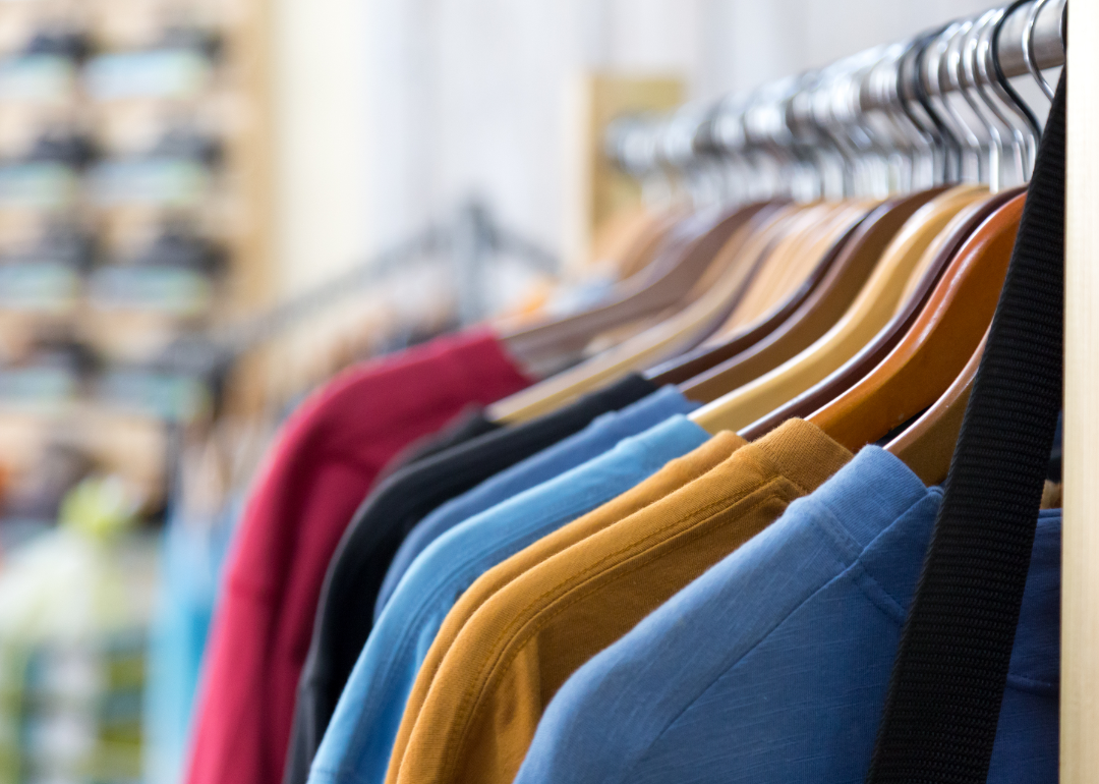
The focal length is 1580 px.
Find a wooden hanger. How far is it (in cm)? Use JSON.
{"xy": [849, 322], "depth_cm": 62.9}
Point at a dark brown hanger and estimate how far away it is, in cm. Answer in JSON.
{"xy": [884, 335], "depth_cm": 60.1}
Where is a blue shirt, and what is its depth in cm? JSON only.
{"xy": [532, 476], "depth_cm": 62.0}
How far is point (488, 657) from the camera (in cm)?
51.7
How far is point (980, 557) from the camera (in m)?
0.498
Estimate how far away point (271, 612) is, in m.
0.726
